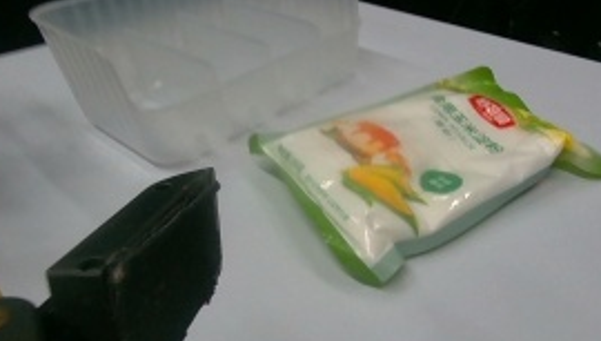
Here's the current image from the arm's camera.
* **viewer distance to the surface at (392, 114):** 334 mm
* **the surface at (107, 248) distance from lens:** 69 mm
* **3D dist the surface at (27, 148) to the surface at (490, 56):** 426 mm
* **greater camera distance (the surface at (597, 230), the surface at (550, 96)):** The surface at (550, 96)
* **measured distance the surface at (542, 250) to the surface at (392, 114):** 134 mm
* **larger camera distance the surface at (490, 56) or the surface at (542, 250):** The surface at (490, 56)
